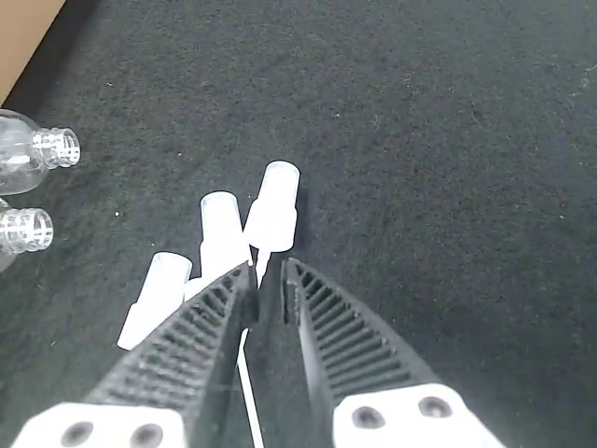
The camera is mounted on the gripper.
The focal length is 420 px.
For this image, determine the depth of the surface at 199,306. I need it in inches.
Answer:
Maybe 4 in.
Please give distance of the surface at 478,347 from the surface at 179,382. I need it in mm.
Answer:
Roughly 144 mm.
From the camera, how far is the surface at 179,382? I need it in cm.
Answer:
About 9 cm from the camera.
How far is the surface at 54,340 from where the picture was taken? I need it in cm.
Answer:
The surface at 54,340 sits about 19 cm away.
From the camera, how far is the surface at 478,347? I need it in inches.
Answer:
Approximately 7 in.
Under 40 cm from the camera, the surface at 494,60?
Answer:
yes
